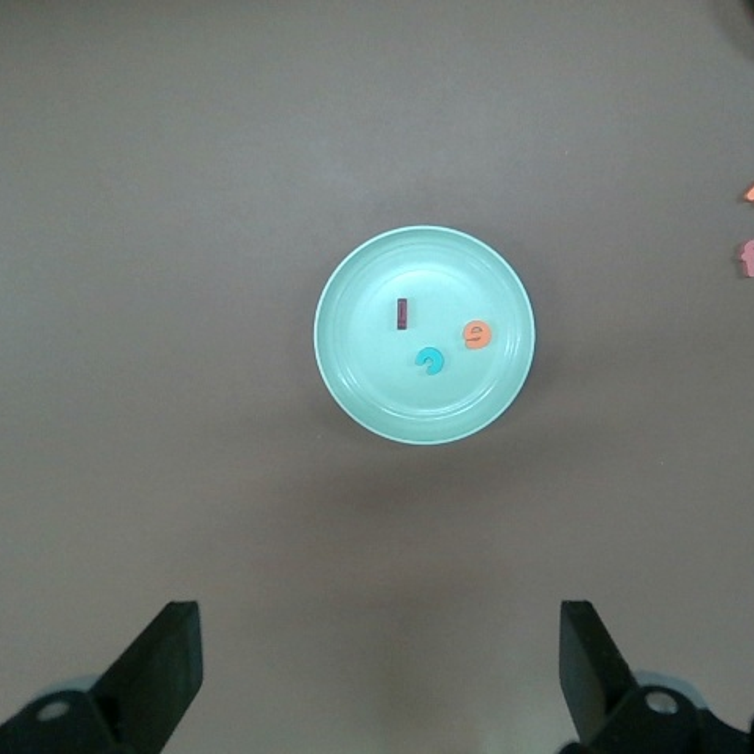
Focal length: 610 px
How far is the round pale mint-green plate @ 453,281 displaced sideways from the gripper fingers? Round it. Answer: 4 cm to the right
Project the fingertip-to-round pale mint-green plate @ 453,281 vector onto the approach axis: how long is it? Round it. Answer: ~40 cm
